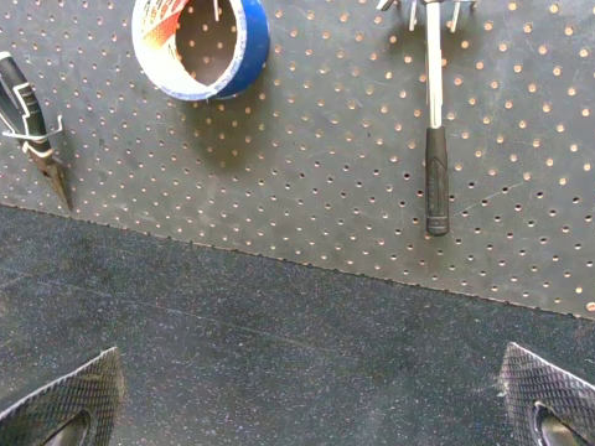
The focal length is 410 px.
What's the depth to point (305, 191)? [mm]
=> 369 millimeters
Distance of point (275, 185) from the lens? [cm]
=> 37.5 centimeters
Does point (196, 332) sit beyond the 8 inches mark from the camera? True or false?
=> true
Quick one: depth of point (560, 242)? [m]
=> 0.316 meters
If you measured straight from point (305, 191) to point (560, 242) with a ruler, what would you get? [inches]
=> 8.5 inches
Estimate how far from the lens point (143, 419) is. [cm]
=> 25.4 centimeters
